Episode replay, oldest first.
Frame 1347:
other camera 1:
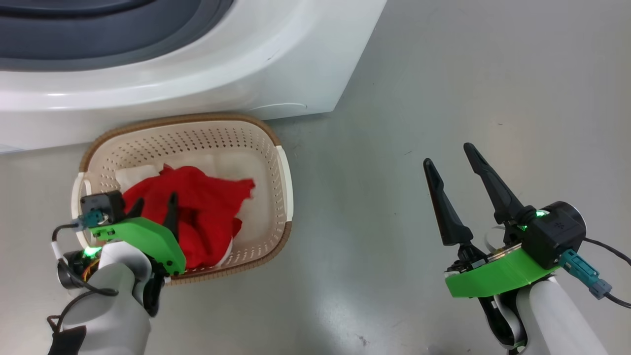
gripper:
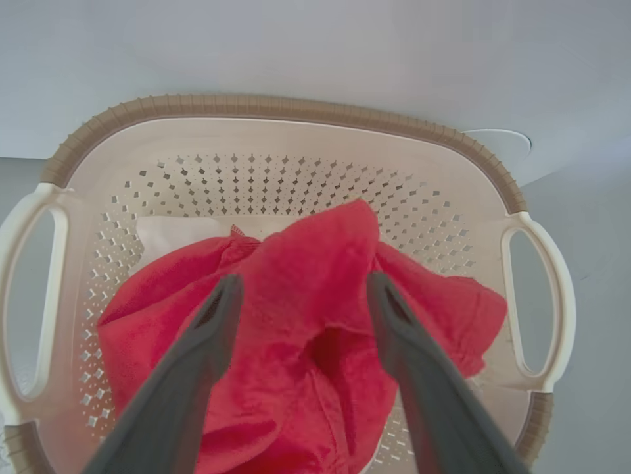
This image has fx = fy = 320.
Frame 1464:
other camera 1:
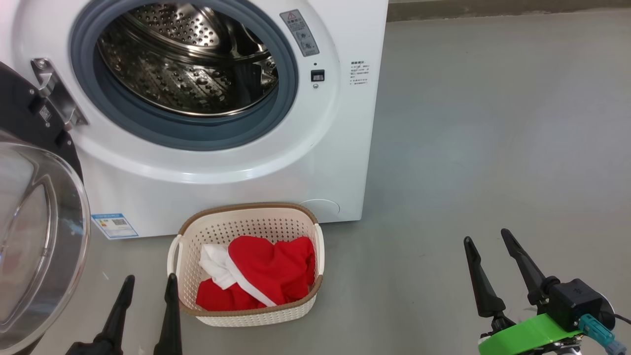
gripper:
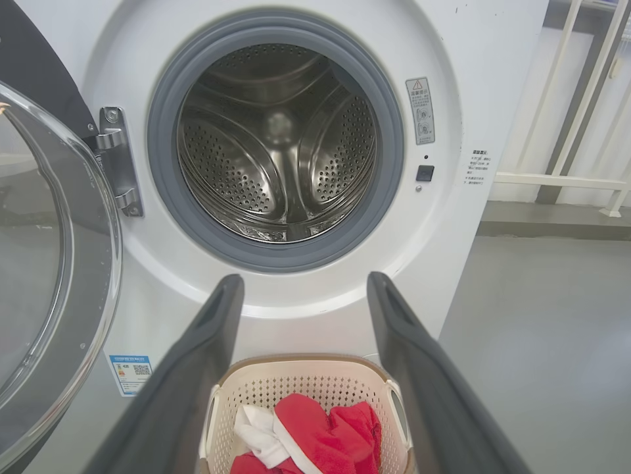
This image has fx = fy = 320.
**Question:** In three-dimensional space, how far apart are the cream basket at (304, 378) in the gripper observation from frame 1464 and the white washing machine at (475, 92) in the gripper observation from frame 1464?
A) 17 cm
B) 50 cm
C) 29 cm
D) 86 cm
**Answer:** B

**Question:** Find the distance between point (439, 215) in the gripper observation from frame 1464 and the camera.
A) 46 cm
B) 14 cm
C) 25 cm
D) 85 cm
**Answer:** A

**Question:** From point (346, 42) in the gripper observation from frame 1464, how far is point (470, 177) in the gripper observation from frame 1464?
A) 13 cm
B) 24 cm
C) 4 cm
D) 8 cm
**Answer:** B

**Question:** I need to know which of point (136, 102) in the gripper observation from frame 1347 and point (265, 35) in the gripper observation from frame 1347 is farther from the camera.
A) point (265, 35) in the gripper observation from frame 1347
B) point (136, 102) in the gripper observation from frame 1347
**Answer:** B

